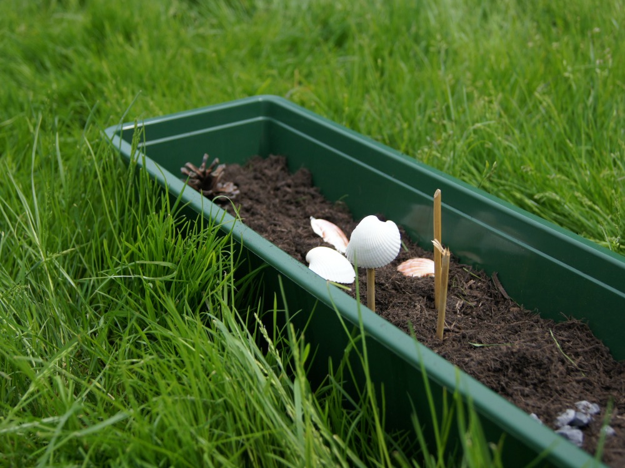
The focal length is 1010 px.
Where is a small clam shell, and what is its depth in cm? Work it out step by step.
Location: (374, 243)
Edges: (347, 259), (397, 228)
Apparent size = sqrt((397 - 347)^2 + (259 - 228)^2) = 59 px
True size: about 4.8 cm
Distance from the camera = focal length * true size / apparent size = 1010 * 4.8 / 59 = 82.2 cm
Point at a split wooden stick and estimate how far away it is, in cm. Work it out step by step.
Location: (436, 251)
Edges: (436, 307), (437, 188)
Apparent size = sqrt((437 - 436)^2 + (307 - 188)^2) = 119 px
True size: about 10.1 cm
Distance from the camera = focal length * true size / apparent size = 1010 * 10.1 / 119 = 85.7 cm
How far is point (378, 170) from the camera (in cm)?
106.6
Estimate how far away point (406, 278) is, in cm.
96.4
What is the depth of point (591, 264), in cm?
85.6
